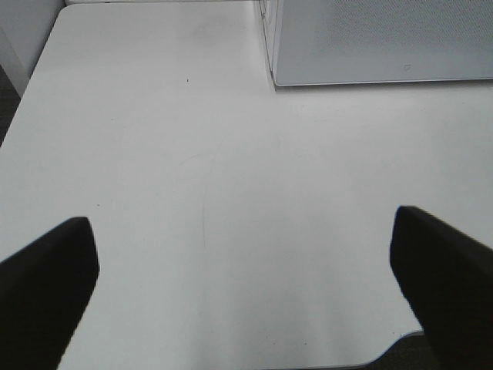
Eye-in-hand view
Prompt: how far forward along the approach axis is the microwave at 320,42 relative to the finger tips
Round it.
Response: Something like 41 cm.

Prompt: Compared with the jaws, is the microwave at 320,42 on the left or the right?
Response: Right.

